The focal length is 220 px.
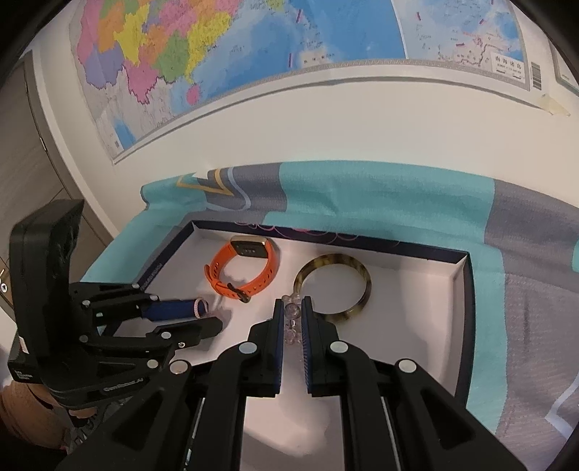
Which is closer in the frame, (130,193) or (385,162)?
(385,162)

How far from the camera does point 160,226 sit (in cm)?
35.4

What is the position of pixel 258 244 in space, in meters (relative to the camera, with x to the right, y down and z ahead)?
(-0.029, -0.006, 0.201)

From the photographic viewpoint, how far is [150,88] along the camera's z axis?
0.25m

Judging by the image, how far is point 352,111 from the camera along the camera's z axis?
7.35 inches

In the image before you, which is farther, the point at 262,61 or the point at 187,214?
the point at 187,214

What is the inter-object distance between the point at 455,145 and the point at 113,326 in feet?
1.31

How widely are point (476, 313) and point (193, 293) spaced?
239 mm

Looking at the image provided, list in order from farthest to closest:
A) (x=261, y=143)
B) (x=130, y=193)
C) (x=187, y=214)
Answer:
(x=130, y=193) → (x=187, y=214) → (x=261, y=143)

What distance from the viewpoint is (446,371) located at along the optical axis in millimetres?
100

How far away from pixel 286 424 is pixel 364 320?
0.09 meters

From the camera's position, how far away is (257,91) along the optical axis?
0.21 m

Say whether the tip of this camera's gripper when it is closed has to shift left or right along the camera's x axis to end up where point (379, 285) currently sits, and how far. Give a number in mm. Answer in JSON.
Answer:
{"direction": "right", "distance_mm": 68}

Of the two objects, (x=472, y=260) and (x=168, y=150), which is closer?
(x=472, y=260)

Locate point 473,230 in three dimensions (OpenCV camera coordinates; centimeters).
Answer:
(19.7, -2.2, 17.9)

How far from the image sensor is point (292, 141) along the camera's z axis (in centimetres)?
24.4

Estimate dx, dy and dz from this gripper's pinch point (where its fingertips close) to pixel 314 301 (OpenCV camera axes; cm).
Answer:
(1.7, 0.3, 3.9)

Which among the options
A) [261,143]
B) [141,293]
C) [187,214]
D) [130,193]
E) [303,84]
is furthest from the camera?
[130,193]

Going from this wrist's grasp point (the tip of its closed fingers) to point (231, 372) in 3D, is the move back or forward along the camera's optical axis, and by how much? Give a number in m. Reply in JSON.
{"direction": "back", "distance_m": 0.065}

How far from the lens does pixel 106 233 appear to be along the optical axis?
3.395 feet

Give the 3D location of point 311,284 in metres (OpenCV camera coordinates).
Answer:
(0.017, 0.028, 0.180)

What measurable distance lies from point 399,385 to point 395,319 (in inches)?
3.58

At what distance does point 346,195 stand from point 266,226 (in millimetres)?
100

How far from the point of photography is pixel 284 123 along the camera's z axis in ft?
0.76

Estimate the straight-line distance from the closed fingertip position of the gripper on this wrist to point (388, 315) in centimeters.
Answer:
7.1

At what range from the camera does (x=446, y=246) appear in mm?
133

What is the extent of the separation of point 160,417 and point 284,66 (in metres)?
0.28
